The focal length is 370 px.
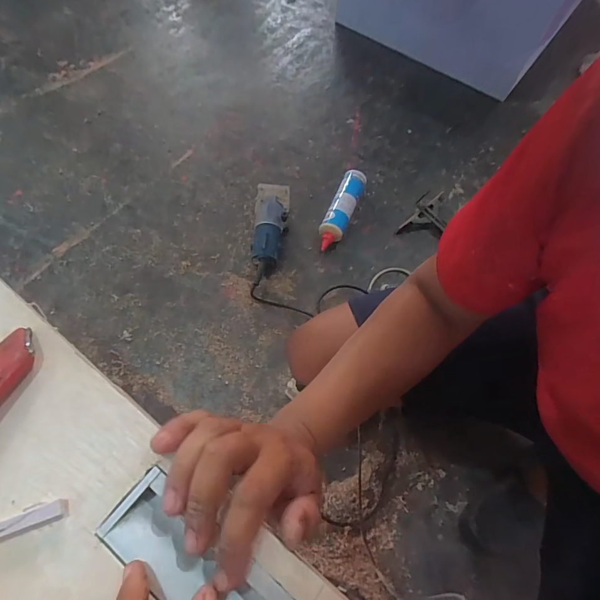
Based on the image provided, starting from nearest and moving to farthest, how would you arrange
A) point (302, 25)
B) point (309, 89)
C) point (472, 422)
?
point (472, 422) → point (309, 89) → point (302, 25)

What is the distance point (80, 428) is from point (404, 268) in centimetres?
86.9

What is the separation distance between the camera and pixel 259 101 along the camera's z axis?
4.144ft

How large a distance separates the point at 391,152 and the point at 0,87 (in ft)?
4.655

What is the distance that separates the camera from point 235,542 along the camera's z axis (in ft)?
0.693

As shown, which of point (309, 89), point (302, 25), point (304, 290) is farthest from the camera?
point (302, 25)

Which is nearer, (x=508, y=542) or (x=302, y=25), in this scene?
(x=508, y=542)

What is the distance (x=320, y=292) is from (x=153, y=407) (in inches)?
18.21

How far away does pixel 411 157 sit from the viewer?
1188 mm

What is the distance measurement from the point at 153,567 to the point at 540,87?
171.3 cm

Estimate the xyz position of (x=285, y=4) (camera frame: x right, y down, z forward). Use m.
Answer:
(-0.061, -1.270, 1.597)

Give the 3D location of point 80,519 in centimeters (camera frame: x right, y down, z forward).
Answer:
(-13.4, 13.4, 22.7)

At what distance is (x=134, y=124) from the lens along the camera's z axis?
46.66 inches

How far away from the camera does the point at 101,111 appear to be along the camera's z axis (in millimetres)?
1217

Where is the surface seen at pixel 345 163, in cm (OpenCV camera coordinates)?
(14.2, -42.7, 116.0)

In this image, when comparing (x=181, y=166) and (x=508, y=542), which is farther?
(x=181, y=166)

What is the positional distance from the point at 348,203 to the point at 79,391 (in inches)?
33.84

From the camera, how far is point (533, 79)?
53.52 inches

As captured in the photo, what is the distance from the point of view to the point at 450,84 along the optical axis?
4.489 ft

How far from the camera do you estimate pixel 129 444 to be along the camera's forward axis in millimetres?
246

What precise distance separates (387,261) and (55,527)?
2.936 ft

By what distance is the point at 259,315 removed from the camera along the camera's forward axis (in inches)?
35.49
